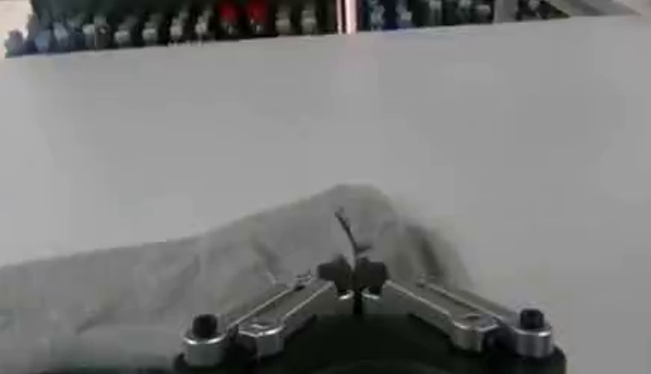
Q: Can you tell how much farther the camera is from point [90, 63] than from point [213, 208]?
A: It's 233 mm farther away.
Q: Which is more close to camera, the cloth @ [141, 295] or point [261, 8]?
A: The cloth @ [141, 295] is nearer.
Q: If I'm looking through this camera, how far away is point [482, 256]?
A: The depth is 284 mm.
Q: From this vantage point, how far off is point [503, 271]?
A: Around 273 mm.
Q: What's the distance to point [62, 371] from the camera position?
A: The depth is 237 mm.
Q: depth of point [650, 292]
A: 254 mm.
